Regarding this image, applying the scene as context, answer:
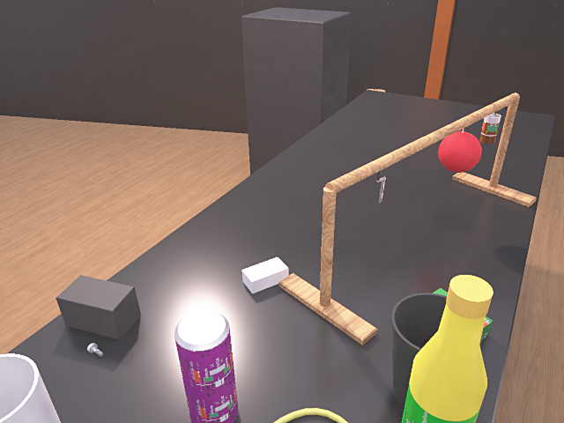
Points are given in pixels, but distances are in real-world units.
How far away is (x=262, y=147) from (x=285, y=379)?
65.97 inches

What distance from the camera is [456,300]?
0.337 m

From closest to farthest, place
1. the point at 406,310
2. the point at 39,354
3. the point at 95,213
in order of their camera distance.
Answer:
the point at 406,310 < the point at 39,354 < the point at 95,213

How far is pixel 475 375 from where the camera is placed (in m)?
0.362

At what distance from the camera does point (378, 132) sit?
1214mm

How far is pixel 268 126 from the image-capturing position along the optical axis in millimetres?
2076

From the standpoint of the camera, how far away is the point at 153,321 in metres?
0.639

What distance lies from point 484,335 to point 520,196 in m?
0.405

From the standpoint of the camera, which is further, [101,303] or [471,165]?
[471,165]

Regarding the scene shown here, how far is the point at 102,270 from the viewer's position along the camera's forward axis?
70.87 inches

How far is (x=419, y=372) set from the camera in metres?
0.383

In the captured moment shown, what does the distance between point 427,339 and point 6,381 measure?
0.459m

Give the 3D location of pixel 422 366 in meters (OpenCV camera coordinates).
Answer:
(0.116, 0.128, 0.381)

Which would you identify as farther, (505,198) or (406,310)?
(505,198)

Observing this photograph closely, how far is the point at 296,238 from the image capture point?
2.640 ft

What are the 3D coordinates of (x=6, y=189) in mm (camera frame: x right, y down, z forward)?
(-1424, -116, 2387)

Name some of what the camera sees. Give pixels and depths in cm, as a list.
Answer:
- box [99,307]: 59.0 cm
- can [207,367]: 43.7 cm

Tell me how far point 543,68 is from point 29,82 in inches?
125.31
